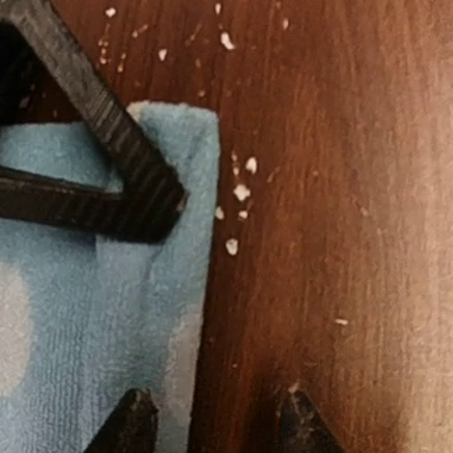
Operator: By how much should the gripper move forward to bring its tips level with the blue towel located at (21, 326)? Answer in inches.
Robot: 1.3 in
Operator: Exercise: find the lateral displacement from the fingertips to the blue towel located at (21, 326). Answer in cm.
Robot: left: 5.7 cm
